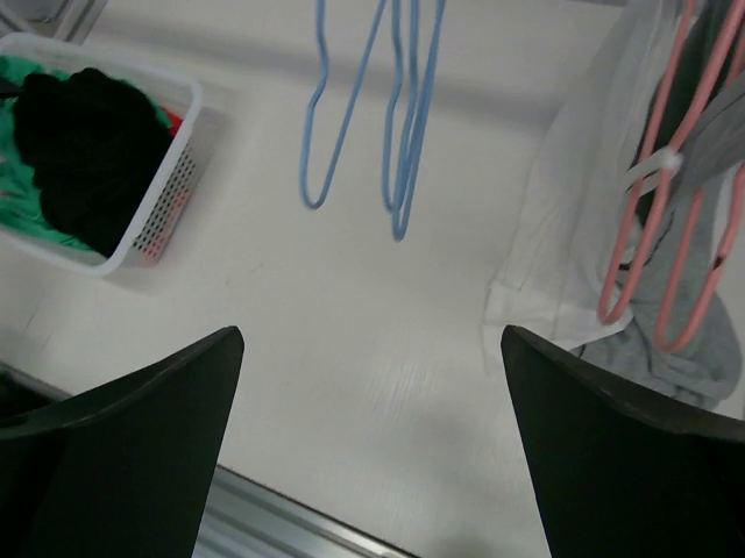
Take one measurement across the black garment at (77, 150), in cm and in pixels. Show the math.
Actual size ~ 17.7 cm
Edges: (44, 216), (114, 80)
Size in pixels = sqrt((114 - 44)**2 + (216 - 80)**2) = 153 px
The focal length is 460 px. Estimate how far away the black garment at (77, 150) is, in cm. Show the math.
Depth = focal length * actual size / size in pixels = 460 * 17.7 / 153 = 53.2 cm
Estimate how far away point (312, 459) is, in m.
0.506
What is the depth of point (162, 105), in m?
0.598
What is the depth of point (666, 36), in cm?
30.6
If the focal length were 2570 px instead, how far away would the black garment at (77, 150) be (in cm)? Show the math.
Depth = focal length * actual size / size in pixels = 2570 * 17.7 / 153 = 297.3 cm
